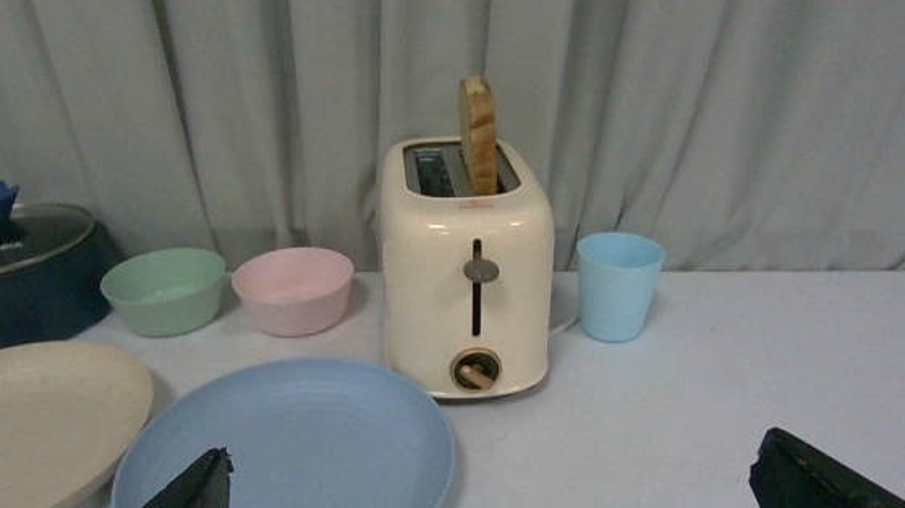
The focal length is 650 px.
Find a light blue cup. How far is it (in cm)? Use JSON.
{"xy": [604, 309], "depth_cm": 57.9}
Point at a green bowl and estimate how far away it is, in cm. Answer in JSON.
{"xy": [156, 309], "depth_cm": 59.5}
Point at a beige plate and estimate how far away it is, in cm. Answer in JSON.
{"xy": [12, 434], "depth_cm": 49.7}
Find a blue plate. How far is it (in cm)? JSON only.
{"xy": [342, 450], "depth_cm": 47.3}
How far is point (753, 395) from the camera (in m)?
0.527
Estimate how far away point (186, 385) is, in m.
0.554
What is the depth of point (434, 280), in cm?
46.0
